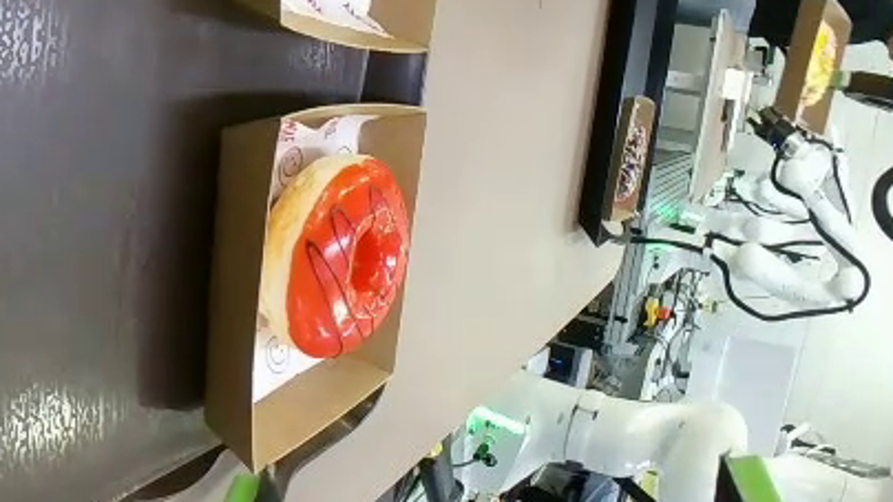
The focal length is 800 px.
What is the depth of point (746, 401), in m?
2.520
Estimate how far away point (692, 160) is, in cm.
243.5
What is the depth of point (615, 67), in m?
0.843
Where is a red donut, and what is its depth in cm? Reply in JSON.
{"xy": [337, 224], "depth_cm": 32.7}
